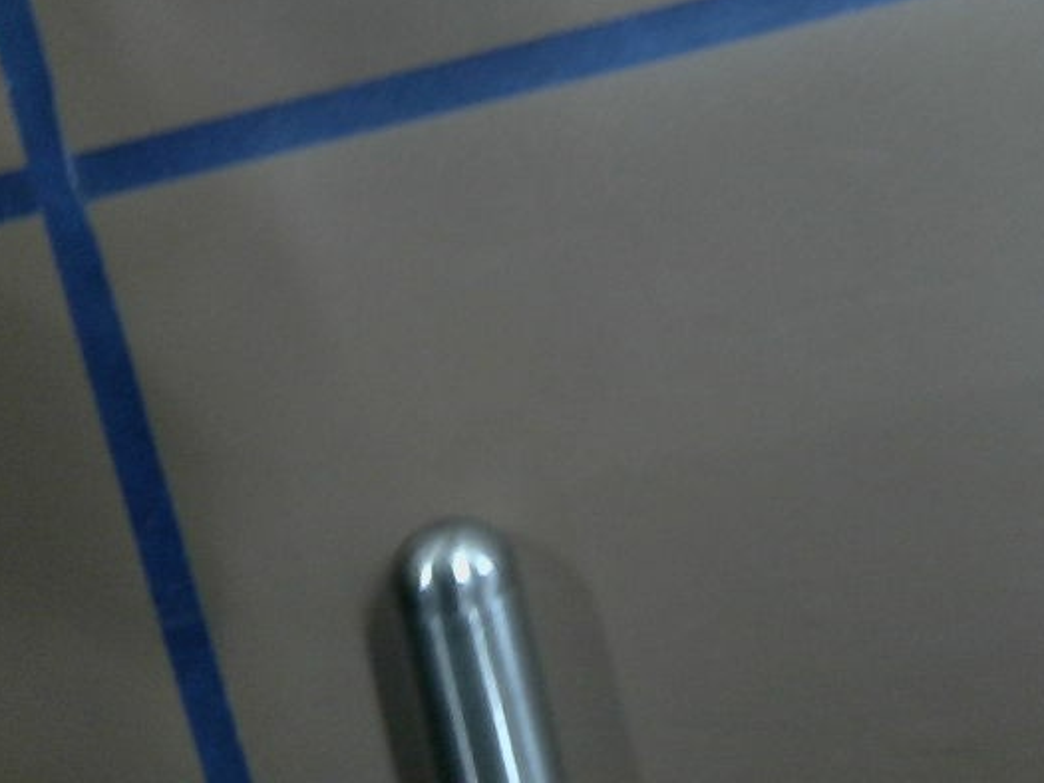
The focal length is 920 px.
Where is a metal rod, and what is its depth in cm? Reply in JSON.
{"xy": [458, 573], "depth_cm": 16.9}
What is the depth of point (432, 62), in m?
0.179
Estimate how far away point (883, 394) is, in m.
0.180
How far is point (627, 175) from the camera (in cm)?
17.9
